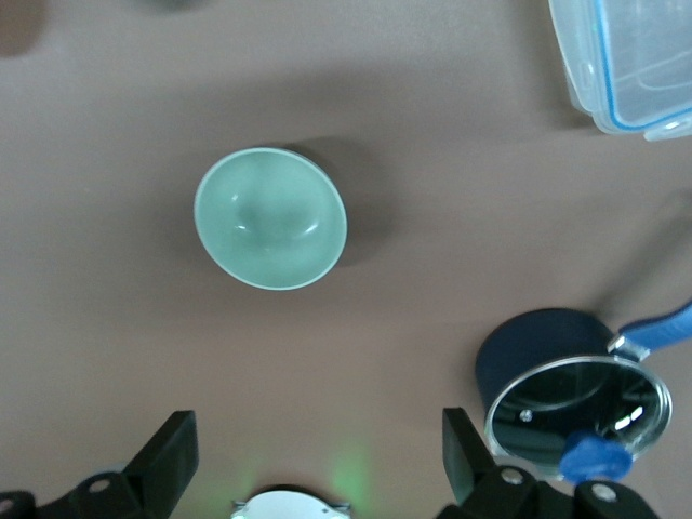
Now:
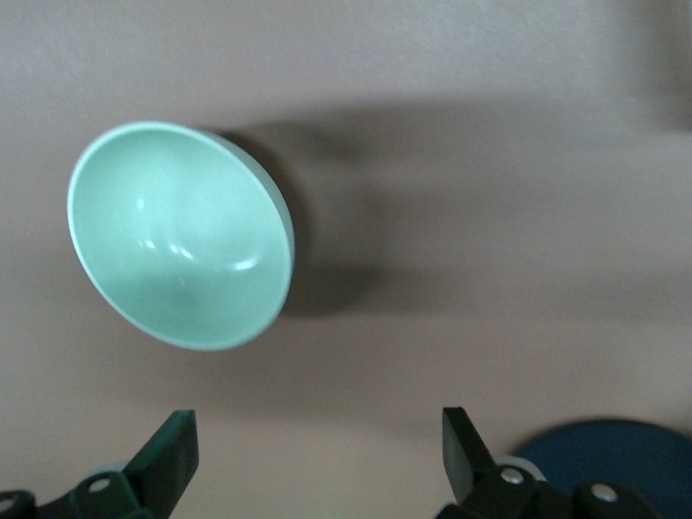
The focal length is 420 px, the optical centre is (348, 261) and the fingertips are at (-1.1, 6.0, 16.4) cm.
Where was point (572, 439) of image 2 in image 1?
[523, 324]
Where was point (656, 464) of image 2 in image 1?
[574, 331]
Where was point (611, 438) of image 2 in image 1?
[547, 321]
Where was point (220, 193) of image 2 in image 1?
[284, 185]
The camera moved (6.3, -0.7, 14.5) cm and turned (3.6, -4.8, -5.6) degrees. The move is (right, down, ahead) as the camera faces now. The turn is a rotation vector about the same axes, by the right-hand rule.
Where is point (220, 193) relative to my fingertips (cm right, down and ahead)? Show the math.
Match in image 1: (284, 185)
Lens distortion: small
Without the rotation = (284, 185) rotated by (-3.6, 4.8, 5.6) degrees = (326, 208)
Shift in x = 326 − 220 = 106 px
Pixels from centre = 326 − 348 = -22 px
Depth = (focal length × move right − pixels from centre × move ahead) / shift = (420 × 6.3 − (-22) × 14.5) / 106 = (2646 − (-319)) / 106 = 2965 / 106 = 28.0 cm
Right of the camera = (x − centre x) × depth / focal length = (220 − 348) × 28.0 / 420 = -8.5 cm
Down from the camera = (y − centre y) × depth / focal length = (193 − 261) × 28.0 / 420 = -4.5 cm
From the fingertips = (right, down, depth) − fingertips = (-8.5, -4.5, 28.0) − (-1.1, 6.0, 16.4) = (-7.4, -10.5, 11.6) cm
Between the fingers? no
